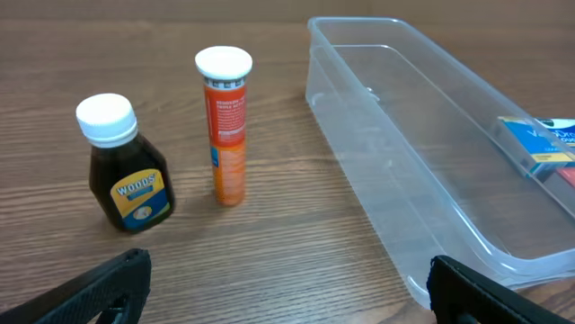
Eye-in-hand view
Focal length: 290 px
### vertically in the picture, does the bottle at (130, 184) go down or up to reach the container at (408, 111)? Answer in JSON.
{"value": "up"}

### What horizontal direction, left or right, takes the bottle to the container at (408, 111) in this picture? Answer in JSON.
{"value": "right"}

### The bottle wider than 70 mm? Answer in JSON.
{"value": false}

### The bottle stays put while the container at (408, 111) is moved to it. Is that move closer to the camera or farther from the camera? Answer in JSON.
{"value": "closer"}

